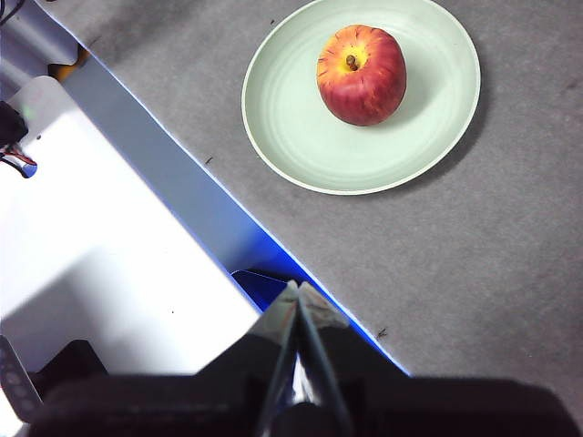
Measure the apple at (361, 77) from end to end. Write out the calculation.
Actual size ≈ 7.5 cm
Opposite edges: (361, 25), (361, 125)
Apparent size = 125 − 25 = 100 px
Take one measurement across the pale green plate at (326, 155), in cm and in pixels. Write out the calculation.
Actual size ≈ 20.1 cm
Opposite edges: (242, 97), (477, 97)
Apparent size = 477 − 242 = 235 px
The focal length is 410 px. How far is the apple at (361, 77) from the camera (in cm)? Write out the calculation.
Depth = focal length × actual size / apparent size = 410 × 7.5 / 100 = 30.8 cm
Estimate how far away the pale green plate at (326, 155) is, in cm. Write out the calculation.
Depth = focal length × actual size / apparent size = 410 × 20.1 / 235 = 35.1 cm
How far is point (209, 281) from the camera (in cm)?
36.3
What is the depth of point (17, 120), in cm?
46.1
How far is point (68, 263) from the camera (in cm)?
40.8
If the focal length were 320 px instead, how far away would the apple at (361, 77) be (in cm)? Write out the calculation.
Depth = focal length × actual size / apparent size = 320 × 7.5 / 100 = 24.0 cm
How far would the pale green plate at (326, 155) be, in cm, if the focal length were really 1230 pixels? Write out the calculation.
Depth = focal length × actual size / apparent size = 1230 × 20.1 / 235 = 105.2 cm
